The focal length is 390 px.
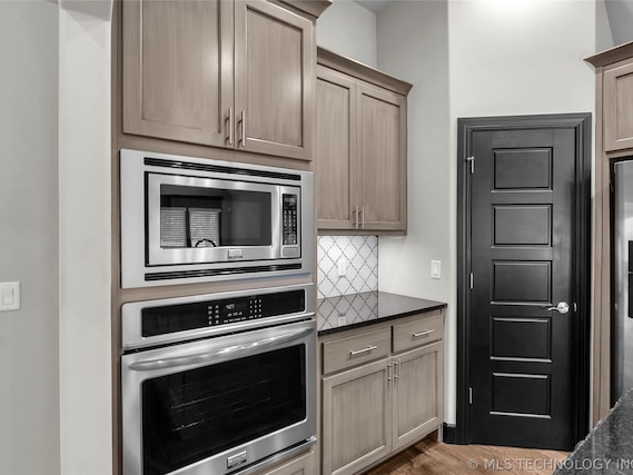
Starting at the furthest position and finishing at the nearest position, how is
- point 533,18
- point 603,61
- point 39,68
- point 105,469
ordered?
point 533,18 → point 603,61 → point 39,68 → point 105,469

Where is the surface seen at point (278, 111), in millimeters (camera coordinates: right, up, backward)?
(-175, 584, -1814)

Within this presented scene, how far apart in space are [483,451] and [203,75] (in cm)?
276

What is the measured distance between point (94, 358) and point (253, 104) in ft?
3.86

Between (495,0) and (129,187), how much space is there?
8.73 feet

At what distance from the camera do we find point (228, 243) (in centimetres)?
163

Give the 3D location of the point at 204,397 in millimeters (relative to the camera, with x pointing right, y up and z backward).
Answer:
(-448, -641, -1568)

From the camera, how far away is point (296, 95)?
1876 millimetres

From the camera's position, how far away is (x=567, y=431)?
249 cm

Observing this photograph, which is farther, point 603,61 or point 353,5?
point 353,5

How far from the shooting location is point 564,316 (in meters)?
2.49

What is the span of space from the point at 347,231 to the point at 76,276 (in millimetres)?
1596

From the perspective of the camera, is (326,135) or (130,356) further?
(326,135)

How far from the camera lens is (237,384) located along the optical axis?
1662mm

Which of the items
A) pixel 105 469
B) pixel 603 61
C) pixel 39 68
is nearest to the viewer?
pixel 105 469

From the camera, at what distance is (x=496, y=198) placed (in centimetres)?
258

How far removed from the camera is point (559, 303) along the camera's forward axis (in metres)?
2.49

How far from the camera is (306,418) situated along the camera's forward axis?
6.17 feet

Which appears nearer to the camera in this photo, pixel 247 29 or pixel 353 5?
pixel 247 29

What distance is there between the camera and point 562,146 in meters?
2.47

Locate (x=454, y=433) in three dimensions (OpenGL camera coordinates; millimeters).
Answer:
(947, -1343, -2647)

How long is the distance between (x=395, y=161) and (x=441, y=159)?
320mm

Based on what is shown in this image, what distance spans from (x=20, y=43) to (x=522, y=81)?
9.07 ft
